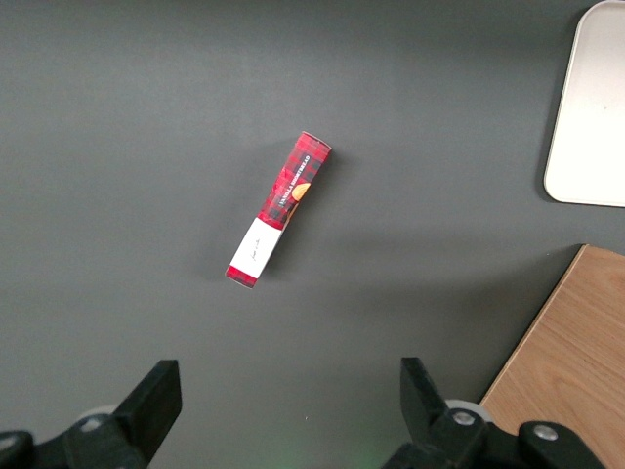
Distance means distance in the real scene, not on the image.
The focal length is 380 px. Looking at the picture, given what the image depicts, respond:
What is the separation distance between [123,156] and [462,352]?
598 mm

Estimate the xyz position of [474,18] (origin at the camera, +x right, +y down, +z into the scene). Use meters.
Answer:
(0.204, -0.284, 0.483)

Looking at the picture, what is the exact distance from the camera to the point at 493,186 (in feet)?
1.779

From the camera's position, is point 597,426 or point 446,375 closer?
point 597,426

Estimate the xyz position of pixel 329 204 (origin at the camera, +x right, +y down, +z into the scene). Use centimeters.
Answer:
(2.1, -5.1, 55.0)

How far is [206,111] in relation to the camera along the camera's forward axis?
513 mm

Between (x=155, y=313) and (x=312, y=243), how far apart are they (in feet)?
0.884

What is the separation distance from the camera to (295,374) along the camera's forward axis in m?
0.623

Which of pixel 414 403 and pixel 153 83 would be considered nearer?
pixel 414 403

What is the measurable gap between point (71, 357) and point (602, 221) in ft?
2.789

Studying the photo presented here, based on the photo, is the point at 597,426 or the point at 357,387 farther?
the point at 357,387

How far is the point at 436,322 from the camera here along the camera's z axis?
601mm

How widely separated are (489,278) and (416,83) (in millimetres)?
309

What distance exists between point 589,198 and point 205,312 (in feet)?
1.955

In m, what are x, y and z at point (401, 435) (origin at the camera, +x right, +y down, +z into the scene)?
(0.161, 0.364, 0.702)

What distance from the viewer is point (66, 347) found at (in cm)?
60.5

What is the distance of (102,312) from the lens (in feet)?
1.936

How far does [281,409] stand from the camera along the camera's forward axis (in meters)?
0.642

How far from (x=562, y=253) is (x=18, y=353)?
86.8 centimetres

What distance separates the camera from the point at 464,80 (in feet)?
1.651

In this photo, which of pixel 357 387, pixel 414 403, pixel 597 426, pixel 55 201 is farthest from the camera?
pixel 357 387

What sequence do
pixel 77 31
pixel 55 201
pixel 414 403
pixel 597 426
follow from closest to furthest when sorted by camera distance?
pixel 414 403, pixel 597 426, pixel 77 31, pixel 55 201

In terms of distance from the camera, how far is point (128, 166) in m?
0.533
